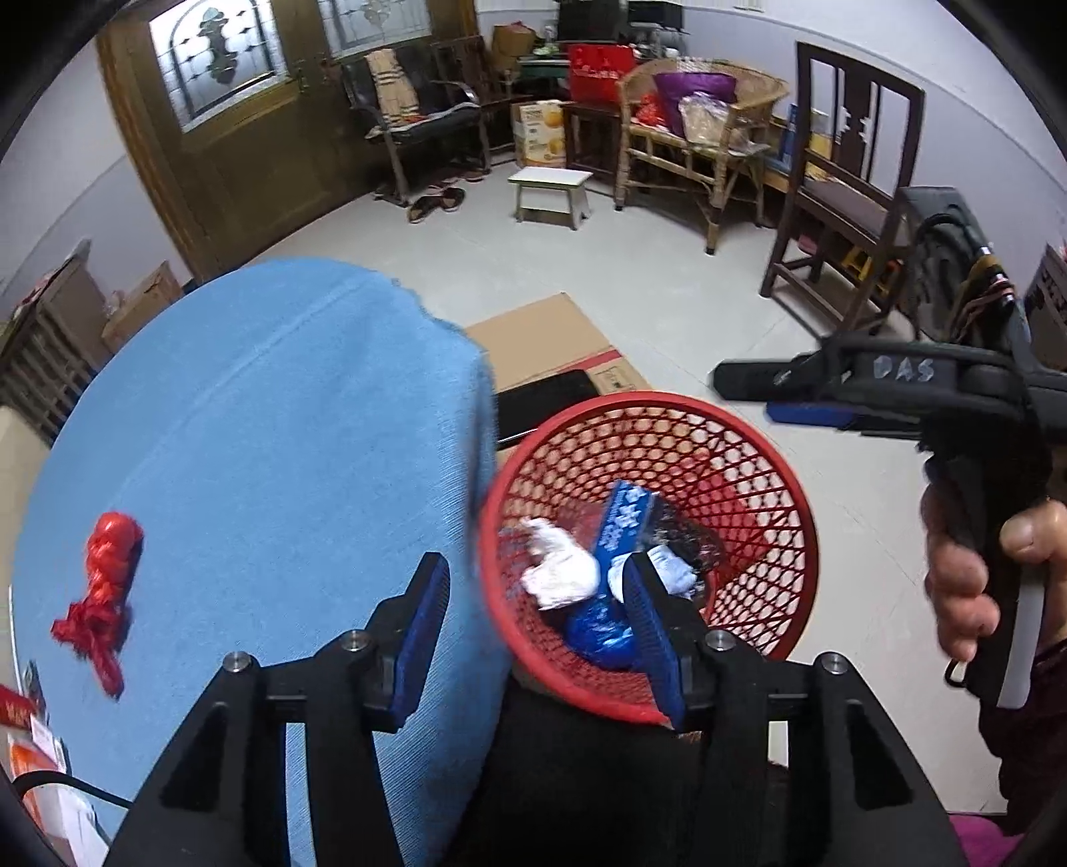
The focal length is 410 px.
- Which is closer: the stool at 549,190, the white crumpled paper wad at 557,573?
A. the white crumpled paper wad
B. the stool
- A
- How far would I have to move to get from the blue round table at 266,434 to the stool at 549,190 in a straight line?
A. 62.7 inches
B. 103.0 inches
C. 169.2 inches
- A
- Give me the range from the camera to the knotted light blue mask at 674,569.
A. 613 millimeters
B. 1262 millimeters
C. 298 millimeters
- C
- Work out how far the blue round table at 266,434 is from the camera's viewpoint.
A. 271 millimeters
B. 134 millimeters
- A
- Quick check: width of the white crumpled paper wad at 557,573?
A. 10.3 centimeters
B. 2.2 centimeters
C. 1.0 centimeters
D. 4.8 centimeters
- D
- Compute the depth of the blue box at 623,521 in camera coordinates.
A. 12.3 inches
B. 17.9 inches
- A
